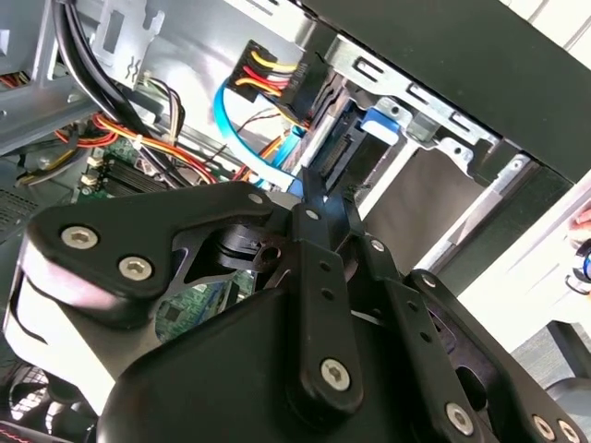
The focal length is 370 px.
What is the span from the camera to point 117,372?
6.2 cm

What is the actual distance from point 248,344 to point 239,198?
50 millimetres

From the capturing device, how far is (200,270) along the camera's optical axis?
10.3cm

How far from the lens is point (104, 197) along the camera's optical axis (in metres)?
0.350

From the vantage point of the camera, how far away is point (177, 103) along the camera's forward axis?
10.53 inches

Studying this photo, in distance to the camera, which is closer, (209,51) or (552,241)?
(209,51)

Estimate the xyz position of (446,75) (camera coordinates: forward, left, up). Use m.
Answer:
(0.138, -0.058, 0.055)

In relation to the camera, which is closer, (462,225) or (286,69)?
(286,69)

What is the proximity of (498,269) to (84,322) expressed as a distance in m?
0.419

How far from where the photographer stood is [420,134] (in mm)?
168

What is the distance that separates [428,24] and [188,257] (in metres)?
0.116

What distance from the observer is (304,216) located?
12.0 cm

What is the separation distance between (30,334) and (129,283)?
0.107ft

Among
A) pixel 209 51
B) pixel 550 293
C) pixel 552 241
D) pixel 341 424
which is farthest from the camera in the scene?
pixel 550 293

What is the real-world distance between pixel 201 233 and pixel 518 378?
86 mm

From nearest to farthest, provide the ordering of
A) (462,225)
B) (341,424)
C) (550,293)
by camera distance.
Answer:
(341,424) → (462,225) → (550,293)

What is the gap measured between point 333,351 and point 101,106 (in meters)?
0.212

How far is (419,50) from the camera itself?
135 mm

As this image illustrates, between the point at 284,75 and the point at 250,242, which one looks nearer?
the point at 250,242

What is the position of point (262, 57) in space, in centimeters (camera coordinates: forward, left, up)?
(15.7, 1.4, 7.0)

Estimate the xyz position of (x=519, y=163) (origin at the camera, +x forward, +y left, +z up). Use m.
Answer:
(0.160, -0.099, 0.025)

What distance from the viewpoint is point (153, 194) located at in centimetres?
9.1

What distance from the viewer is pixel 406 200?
0.288m
